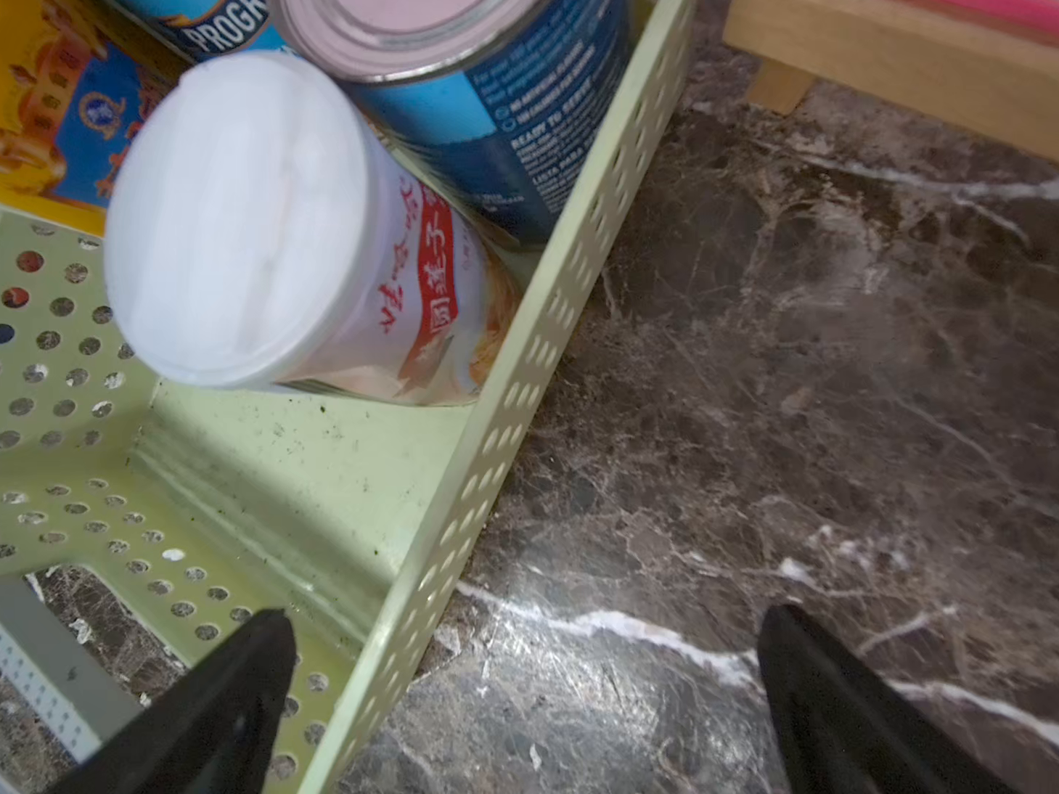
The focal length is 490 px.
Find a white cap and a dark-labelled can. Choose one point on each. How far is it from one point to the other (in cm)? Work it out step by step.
White cap: pixel (242, 236), depth ≈ 9.3 cm
Dark-labelled can: pixel (464, 24), depth ≈ 10.1 cm
Gap across the image ≈ 6.0 cm
Depth gap = 10.1 − 9.3 = 0.8 cm
Total distance = √(gap across the image² + depth gap²) = √(6.0² + 0.8²) = 6.1 cm
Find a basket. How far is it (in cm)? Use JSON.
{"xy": [227, 501], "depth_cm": 24.1}
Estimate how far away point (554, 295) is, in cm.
13.0
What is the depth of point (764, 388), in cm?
18.0
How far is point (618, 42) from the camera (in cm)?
12.6
